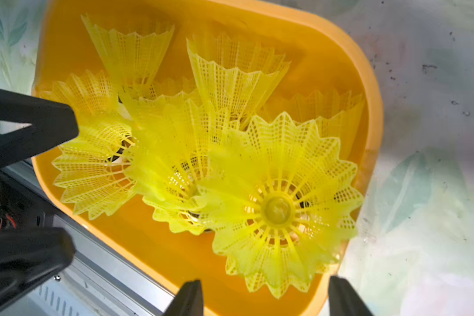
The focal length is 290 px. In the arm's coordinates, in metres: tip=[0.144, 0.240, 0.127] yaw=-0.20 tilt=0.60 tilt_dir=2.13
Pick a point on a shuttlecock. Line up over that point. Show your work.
Shuttlecock: pixel (279, 211)
Spot straight below the gripper: (296, 238)
Offset right in the picture ≈ -0.008 m
Offset up in the picture ≈ 0.011 m
Picture right, in the arm's axes = (cos(yaw), sin(yaw)) = (cos(-0.20), sin(-0.20)) = (0.980, -0.199)
Picture up, in the arm's axes = (-sin(yaw), cos(yaw)) = (0.199, 0.980)
Move = offset right · picture right + offset up · picture up = -0.008 · (0.980, -0.199) + 0.011 · (0.199, 0.980) = (-0.006, 0.012) m
Target = tip + move = (0.144, 0.240) + (-0.006, 0.012) = (0.138, 0.252) m
Distance to move = √((-0.006)² + 0.012²) = 0.013 m
Lined up to begin with (within 0.02 m)? 0.013 < 0.02, so yes
